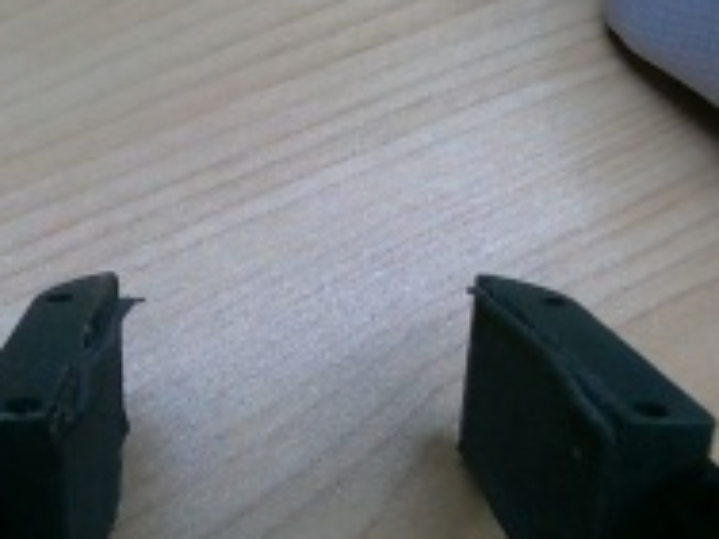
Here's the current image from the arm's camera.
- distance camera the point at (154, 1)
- About 15.2 centimeters from the camera.
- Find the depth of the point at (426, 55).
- Somewhere near 15.5 centimeters.
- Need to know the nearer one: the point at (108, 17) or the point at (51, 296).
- the point at (51, 296)
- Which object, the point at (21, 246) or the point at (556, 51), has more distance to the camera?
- The point at (556, 51) sits farther back.
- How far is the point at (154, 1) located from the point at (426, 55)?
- About 5.1 centimeters apart.
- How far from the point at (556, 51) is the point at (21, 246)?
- Around 10.2 centimeters, point to point.
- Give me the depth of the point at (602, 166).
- That's 14.7 centimeters.
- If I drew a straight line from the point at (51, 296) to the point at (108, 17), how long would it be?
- Looks like 8.0 centimeters.
